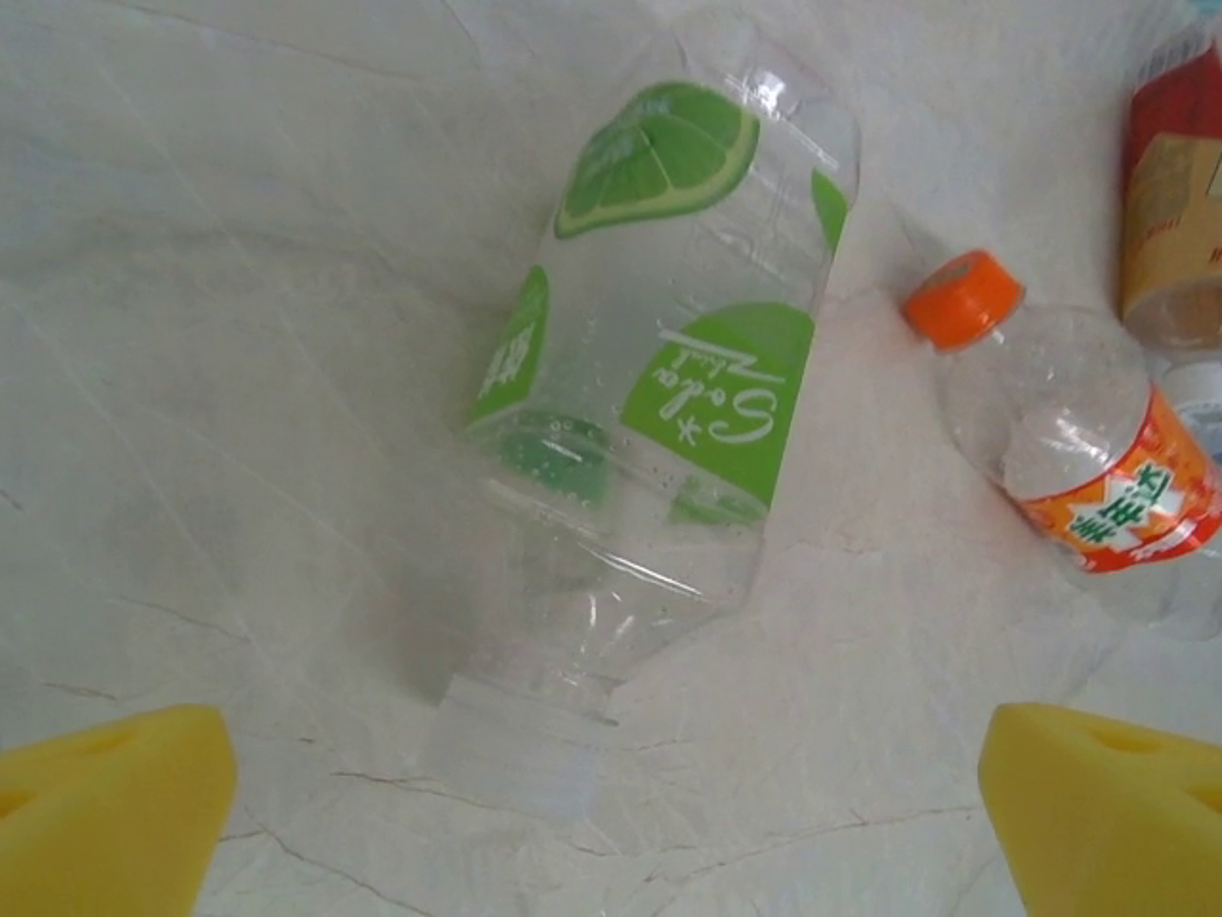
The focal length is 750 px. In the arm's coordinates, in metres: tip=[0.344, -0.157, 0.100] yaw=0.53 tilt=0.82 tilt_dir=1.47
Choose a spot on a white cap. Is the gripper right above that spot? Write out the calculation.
White cap: pixel (506, 749)
Spot straight below the gripper: (475, 706)
Gap right in the picture ≈ 0.005 m
Gap up in the picture ≈ -0.007 m
Picture right, in the arm's axes = (cos(yaw), sin(yaw)) = (cos(0.53), sin(0.53)) = (0.863, 0.506)
Picture up, in the arm's axes = (-sin(yaw), cos(yaw)) = (-0.506, 0.863)
Move = gap right × picture right + gap up × picture up = 0.005 × (0.863, 0.506) + (-0.007) × (-0.506, 0.863) = (0.008, -0.004) m
Goal = tip + move = (0.344, -0.157) + (0.008, -0.004) = (0.352, -0.161) m
Length of the move = √(0.008² + (-0.004)²) = 0.009 m
Lined up (within 0.02 m)? 0.009 < 0.02, so yes
